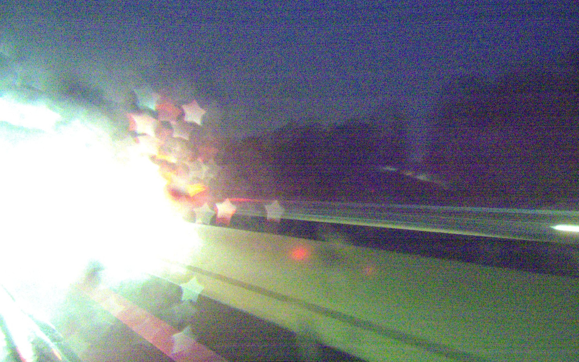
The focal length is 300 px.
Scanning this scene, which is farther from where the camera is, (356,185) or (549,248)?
(356,185)

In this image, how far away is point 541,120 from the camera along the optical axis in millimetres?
30449

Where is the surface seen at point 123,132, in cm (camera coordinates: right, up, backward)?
(-79, 23, -147)

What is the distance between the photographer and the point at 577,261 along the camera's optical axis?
3.36 meters

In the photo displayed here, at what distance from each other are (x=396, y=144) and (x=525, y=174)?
605 inches

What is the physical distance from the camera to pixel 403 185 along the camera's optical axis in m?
34.7

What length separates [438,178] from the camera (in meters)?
33.5

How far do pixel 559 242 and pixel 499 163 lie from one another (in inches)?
1401

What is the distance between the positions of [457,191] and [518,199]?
16.6ft

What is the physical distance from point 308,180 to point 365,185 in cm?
983

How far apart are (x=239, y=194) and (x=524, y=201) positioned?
125 ft

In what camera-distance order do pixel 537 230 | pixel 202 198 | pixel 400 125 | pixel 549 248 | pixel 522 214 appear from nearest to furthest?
pixel 549 248, pixel 537 230, pixel 522 214, pixel 400 125, pixel 202 198

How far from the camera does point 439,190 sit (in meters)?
31.6

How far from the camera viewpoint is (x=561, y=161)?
95.4 feet

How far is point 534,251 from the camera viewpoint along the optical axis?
3621 millimetres

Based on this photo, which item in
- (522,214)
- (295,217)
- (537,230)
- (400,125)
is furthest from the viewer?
(400,125)

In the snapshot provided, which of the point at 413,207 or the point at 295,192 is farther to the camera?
the point at 295,192

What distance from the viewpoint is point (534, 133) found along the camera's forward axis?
3030 cm

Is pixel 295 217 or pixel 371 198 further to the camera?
pixel 371 198

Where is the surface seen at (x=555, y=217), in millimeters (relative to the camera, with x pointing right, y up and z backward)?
(19454, -2606, -21687)

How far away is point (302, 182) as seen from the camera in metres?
45.9

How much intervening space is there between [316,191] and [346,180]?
14.2 feet

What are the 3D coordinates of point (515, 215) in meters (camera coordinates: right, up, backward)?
(17.70, -2.67, -23.09)
